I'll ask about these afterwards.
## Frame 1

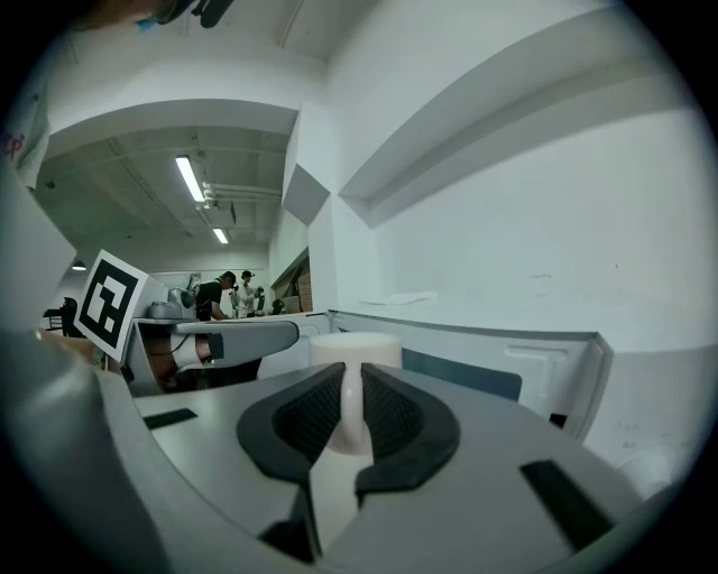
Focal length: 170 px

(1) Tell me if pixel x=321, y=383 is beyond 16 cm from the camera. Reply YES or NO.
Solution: NO
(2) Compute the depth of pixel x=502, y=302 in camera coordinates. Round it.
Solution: around 34 cm
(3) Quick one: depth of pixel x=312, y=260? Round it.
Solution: around 94 cm
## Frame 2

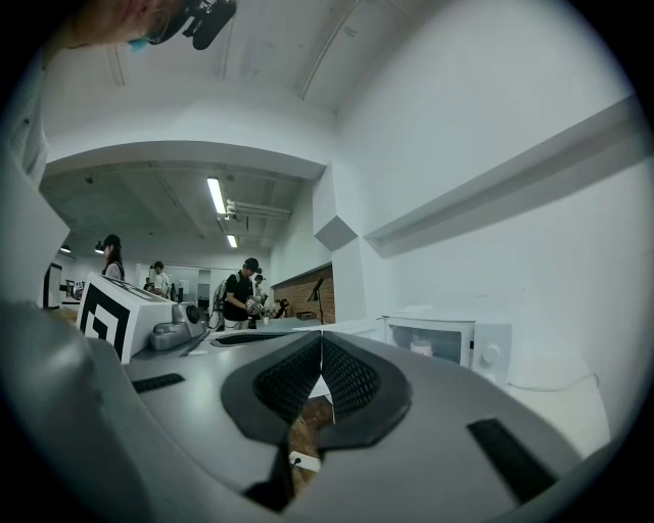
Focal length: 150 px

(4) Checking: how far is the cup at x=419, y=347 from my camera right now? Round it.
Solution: around 45 cm
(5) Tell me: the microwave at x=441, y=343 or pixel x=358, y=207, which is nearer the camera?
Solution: the microwave at x=441, y=343
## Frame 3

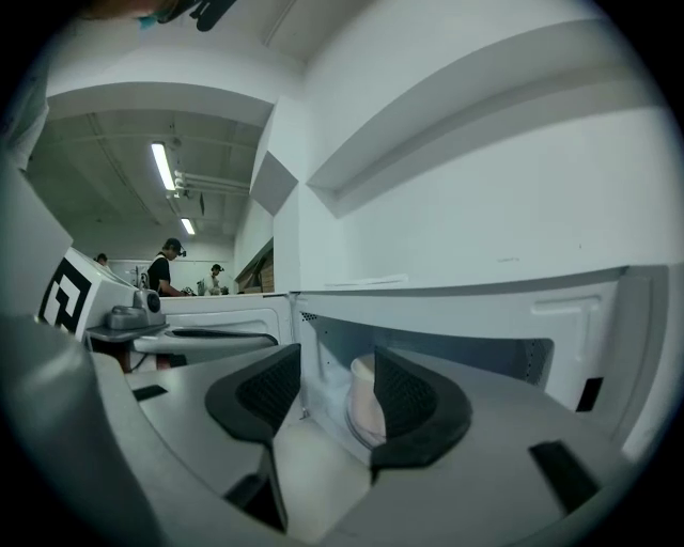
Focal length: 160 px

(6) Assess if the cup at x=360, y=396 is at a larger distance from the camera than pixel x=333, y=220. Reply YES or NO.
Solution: NO
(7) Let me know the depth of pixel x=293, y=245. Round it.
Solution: around 67 cm
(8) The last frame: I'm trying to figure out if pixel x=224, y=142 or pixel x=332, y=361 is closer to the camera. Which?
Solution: pixel x=332, y=361
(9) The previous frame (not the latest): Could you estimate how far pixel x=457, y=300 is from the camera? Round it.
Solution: around 59 cm
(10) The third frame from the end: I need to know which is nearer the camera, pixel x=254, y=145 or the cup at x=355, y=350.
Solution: the cup at x=355, y=350
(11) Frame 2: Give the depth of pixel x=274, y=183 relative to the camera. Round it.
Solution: around 268 cm
